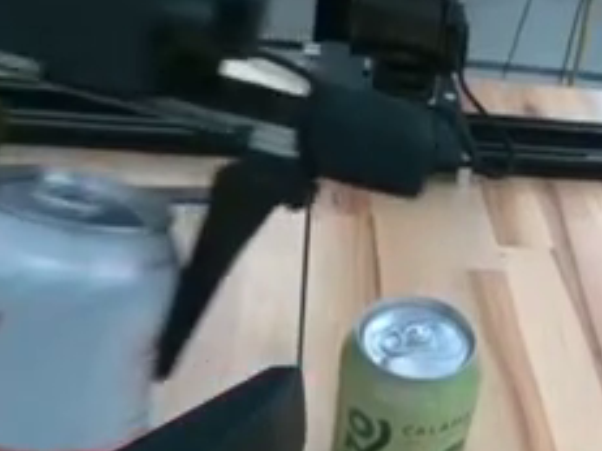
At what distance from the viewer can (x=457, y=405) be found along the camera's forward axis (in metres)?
0.366

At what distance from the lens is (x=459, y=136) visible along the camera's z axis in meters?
0.718

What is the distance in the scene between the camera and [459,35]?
2.128 ft

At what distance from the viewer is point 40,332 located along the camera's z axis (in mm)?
246

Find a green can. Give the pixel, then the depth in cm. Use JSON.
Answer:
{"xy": [402, 423], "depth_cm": 36.5}

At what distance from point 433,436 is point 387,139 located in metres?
0.180

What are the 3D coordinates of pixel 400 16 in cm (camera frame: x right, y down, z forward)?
(7.5, -15.4, 62.7)

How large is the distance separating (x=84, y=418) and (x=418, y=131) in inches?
4.99

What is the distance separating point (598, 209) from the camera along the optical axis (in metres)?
0.678

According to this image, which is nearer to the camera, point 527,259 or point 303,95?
point 303,95

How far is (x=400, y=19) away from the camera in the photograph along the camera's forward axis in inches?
24.75

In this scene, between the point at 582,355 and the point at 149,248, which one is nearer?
the point at 149,248

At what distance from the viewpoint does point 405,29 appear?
2.076ft

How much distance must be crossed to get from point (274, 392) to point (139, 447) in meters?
0.019

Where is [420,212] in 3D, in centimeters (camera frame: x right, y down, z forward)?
(9.6, -1.0, 66.4)

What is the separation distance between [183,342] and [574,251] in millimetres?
436

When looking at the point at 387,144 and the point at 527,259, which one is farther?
the point at 527,259

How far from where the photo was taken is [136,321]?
256 mm
